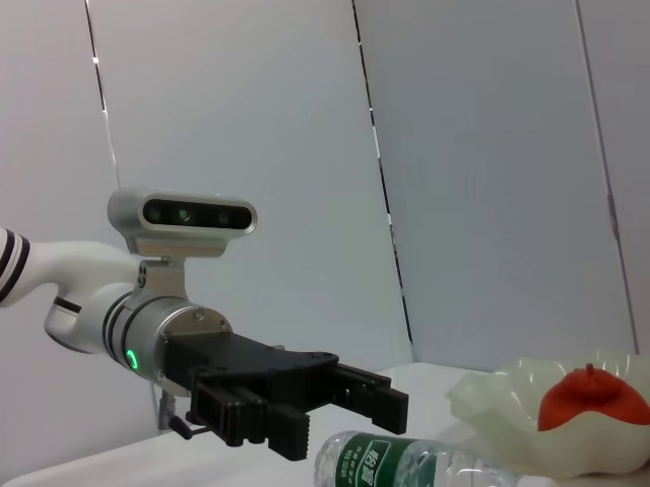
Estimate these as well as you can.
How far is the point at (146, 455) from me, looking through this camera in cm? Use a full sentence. The range from the camera to the point at (146, 455) is 72.3 cm.
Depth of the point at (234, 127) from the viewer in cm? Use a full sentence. Relative to the camera, the point at (234, 127) sits at a depth of 90.4 cm.
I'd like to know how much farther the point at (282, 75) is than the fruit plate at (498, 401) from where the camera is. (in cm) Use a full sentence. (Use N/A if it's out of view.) The point at (282, 75) is farther from the camera than the fruit plate at (498, 401) by 34.6 cm.
